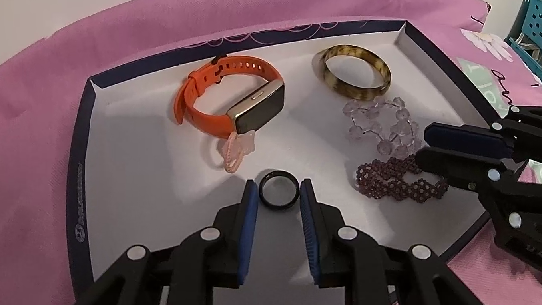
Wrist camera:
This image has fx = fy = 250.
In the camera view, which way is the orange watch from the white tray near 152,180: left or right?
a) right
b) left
a

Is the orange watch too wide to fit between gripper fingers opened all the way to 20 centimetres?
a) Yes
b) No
b

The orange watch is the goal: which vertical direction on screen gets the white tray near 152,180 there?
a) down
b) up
b

